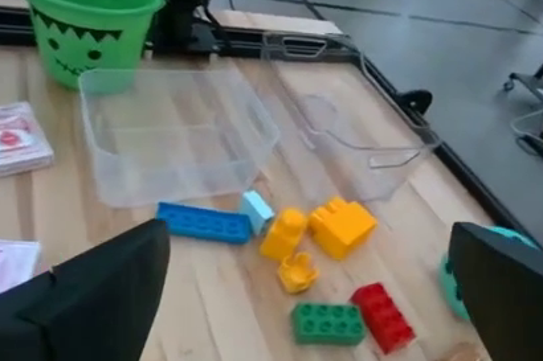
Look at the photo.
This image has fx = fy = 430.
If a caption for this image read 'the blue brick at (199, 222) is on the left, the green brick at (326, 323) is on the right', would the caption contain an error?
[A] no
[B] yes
A
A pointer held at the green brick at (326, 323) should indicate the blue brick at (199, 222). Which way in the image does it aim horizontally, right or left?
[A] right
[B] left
B
